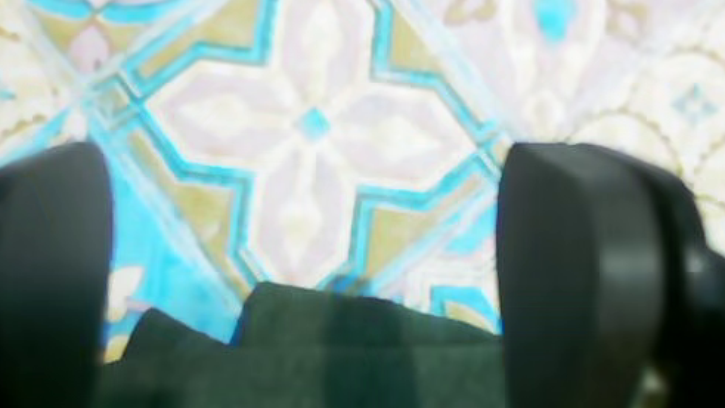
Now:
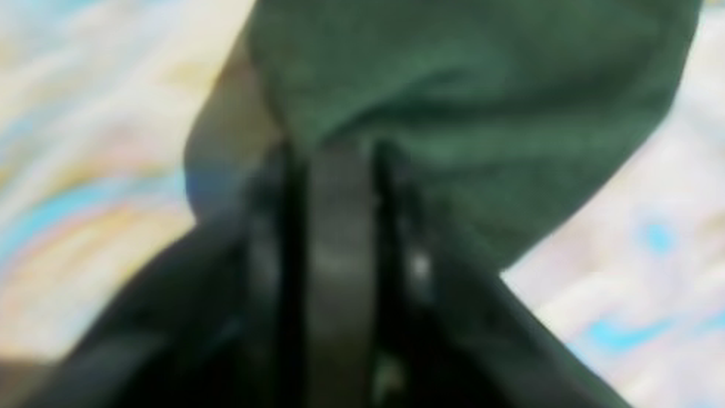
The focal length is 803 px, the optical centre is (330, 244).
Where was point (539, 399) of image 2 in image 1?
on the gripper
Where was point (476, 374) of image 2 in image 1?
on the gripper
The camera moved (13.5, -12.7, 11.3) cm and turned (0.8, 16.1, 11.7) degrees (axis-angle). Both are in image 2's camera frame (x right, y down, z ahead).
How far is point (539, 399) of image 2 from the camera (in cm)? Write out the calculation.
Match in image 1: it moves with the camera, so can't triangulate
Depth ~ 7.4 cm
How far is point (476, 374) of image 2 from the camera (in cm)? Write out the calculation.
Match in image 1: it moves with the camera, so can't triangulate
Depth ~ 8.0 cm
